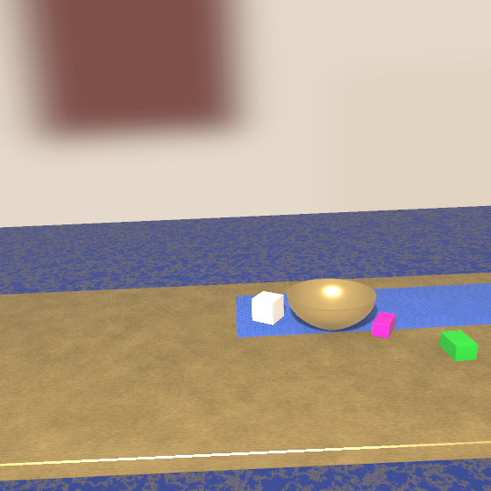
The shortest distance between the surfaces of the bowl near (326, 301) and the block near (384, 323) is 18 mm.
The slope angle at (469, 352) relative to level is 90°.
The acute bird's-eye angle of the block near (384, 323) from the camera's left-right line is 62°.
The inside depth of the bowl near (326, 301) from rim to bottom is 64 mm.
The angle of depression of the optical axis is 16°.
